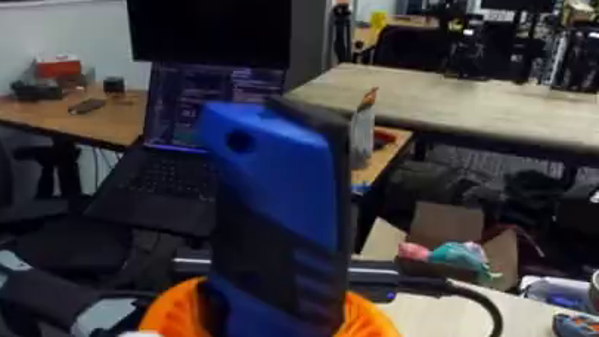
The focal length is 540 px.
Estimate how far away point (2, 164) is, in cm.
179.0
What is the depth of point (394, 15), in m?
4.74
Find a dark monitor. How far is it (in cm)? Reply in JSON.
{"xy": [192, 27], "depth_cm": 191.9}
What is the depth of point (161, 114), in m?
1.19
